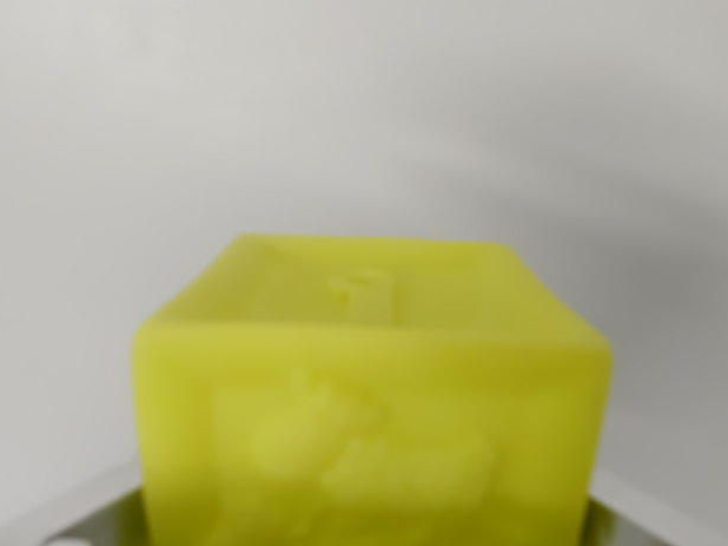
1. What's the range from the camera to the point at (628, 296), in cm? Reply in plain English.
From where the picture was taken, the point at (628, 296) is about 33 cm away.
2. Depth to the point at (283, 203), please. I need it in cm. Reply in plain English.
From the viewpoint of this photo, the point at (283, 203) is 31 cm away.
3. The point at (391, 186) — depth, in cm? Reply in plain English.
The estimated depth of the point at (391, 186) from the camera is 31 cm.
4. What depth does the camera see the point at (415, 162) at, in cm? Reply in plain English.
From the viewpoint of this photo, the point at (415, 162) is 31 cm away.
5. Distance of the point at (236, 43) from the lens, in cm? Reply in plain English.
From where the picture was taken, the point at (236, 43) is about 29 cm away.
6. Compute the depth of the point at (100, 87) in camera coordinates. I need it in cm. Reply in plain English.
The point at (100, 87) lies at roughly 30 cm from the camera.
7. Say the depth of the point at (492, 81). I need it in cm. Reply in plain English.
From the viewpoint of this photo, the point at (492, 81) is 30 cm away.
